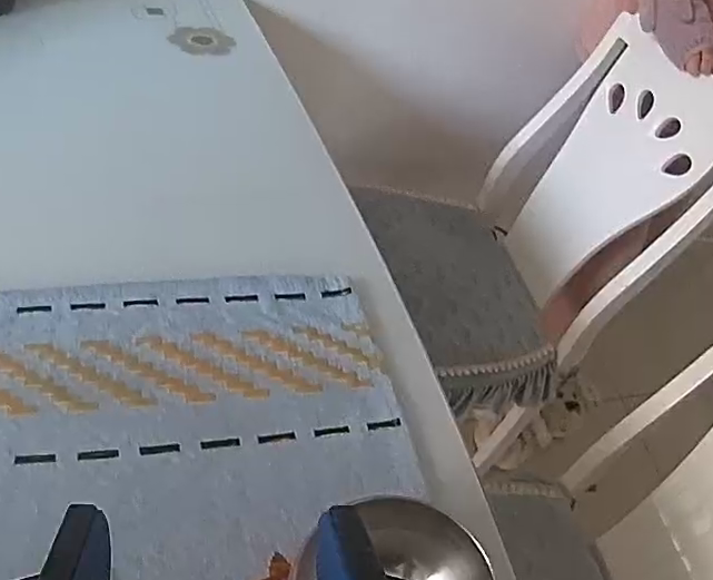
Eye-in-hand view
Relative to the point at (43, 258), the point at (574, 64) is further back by 742 millimeters.
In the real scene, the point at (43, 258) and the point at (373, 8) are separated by 746 millimeters, point to point.
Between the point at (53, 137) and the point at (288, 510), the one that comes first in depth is the point at (288, 510).
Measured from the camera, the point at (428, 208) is 1240 millimeters away.
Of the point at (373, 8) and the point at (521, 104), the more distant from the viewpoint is the point at (521, 104).
